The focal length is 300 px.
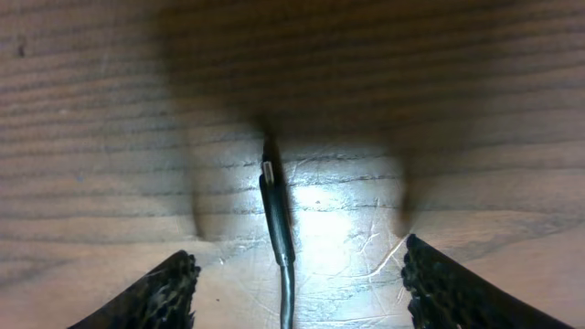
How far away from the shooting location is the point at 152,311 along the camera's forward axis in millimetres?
76

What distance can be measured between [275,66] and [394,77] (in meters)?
0.031

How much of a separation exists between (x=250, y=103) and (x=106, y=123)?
43 millimetres

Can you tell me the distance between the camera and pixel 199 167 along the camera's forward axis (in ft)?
0.303

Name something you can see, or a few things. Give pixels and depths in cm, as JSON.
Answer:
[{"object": "charger", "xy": [276, 219], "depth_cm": 9.6}, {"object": "bench", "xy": [111, 101], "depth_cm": 8.3}]

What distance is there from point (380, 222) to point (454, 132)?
0.037m

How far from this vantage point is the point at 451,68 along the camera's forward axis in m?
0.076

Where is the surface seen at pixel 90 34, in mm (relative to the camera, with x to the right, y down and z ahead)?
(-51, -33, 74)

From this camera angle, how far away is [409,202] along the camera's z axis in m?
0.096

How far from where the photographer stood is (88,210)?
10.2 centimetres

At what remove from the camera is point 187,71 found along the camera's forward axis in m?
0.079

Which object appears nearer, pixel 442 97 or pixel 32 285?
pixel 442 97

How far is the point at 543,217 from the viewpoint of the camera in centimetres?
9.5

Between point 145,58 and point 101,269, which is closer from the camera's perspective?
point 145,58

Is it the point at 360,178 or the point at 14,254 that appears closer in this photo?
the point at 360,178

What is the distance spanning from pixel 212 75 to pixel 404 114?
5.3 centimetres

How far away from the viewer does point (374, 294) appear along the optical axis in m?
0.117

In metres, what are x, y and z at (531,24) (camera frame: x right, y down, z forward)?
(0.057, -0.033, 0.070)
